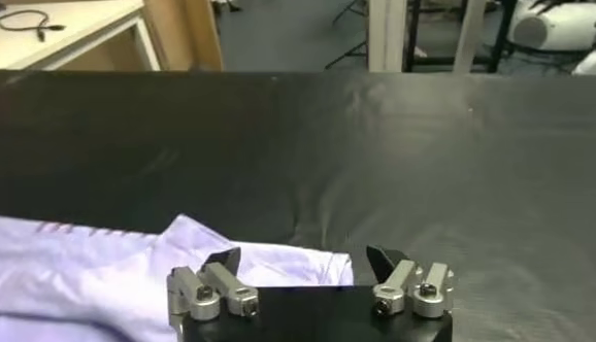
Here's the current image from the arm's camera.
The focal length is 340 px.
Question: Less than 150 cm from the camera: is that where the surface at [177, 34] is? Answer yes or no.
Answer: no

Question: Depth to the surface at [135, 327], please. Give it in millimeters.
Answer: 239 mm

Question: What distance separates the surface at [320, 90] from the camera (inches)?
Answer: 19.8 in

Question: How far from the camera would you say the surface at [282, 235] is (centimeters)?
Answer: 30.7 cm

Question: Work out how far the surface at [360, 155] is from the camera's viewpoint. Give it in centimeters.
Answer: 38.3 cm

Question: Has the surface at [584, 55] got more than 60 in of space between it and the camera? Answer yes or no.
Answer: yes

